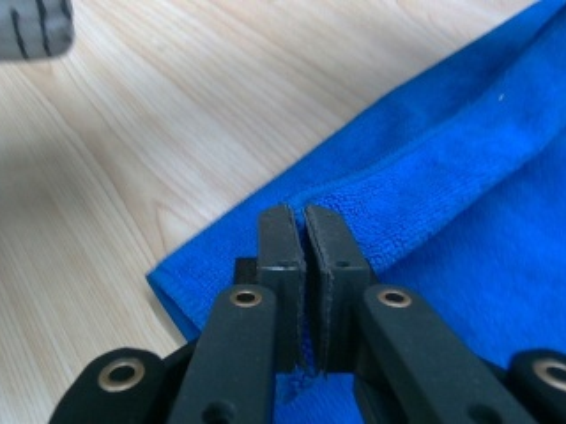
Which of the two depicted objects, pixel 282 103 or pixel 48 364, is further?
pixel 282 103

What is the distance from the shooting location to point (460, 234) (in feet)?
0.58

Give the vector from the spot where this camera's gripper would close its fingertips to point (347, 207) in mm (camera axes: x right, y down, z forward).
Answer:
(19, -8, 21)

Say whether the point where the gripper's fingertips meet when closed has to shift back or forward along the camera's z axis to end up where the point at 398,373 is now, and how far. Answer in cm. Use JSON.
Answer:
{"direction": "back", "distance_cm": 5.7}

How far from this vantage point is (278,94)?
232mm

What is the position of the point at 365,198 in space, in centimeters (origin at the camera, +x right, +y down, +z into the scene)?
(2.9, -0.5, 13.9)

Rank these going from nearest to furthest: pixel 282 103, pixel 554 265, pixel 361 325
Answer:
pixel 361 325
pixel 554 265
pixel 282 103

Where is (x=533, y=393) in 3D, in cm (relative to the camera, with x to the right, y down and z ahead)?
(3.4, 2.5, 5.4)

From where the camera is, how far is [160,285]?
0.16m

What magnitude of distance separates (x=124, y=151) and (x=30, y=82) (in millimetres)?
100

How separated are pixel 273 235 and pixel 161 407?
0.146 feet

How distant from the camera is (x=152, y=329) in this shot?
153mm

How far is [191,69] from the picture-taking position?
0.808ft

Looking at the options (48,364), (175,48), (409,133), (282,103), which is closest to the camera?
(48,364)

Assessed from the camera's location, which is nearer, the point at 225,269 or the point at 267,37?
the point at 225,269

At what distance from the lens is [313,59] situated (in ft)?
0.82

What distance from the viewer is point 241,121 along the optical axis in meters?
0.22

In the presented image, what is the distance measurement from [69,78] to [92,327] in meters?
0.17

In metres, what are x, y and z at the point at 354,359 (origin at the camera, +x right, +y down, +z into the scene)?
(0.014, 0.029, 0.077)

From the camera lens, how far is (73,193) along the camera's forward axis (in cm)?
19.1

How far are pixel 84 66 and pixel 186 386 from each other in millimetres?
264

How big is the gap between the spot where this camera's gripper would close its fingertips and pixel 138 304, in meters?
0.09

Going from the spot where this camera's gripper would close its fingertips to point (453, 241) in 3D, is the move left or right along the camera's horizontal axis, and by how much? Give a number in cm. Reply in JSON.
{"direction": "right", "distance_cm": 7.3}

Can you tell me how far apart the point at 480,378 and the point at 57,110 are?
253 millimetres

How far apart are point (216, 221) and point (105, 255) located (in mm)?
53

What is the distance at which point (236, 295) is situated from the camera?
0.234ft
